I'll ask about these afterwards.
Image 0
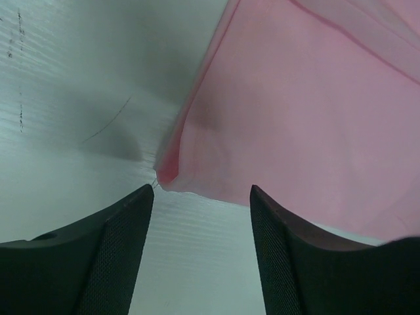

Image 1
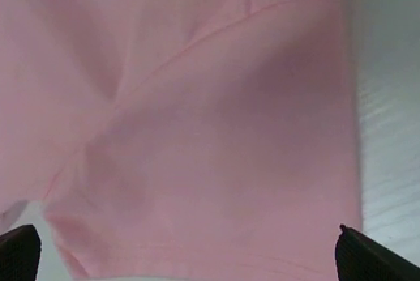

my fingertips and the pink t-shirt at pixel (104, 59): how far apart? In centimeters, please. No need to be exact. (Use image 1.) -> Approx. 11 centimetres.
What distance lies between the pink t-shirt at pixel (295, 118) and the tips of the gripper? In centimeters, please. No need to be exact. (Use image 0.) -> Approx. 9 centimetres.
